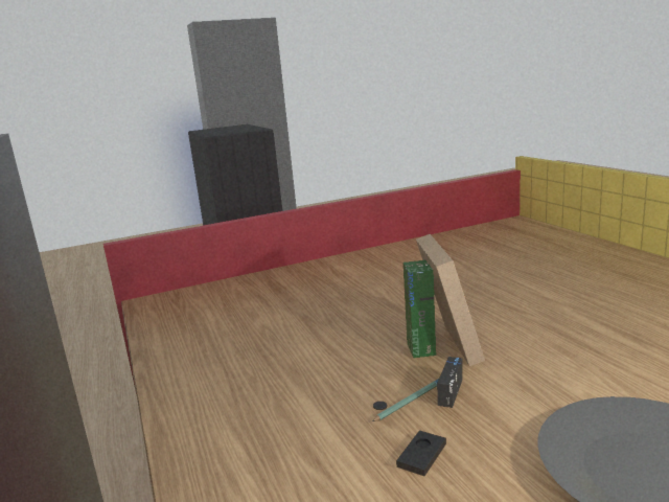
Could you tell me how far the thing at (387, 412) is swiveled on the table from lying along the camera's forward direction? 52°.
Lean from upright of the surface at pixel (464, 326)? 0°.
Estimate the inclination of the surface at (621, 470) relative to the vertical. 90°.
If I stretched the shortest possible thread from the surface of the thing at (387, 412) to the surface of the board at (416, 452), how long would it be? 2 inches.
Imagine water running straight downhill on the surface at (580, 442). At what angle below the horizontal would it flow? 20°.
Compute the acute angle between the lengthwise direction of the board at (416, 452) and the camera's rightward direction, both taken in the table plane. 57°.
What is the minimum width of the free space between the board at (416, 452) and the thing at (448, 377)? 3 inches.
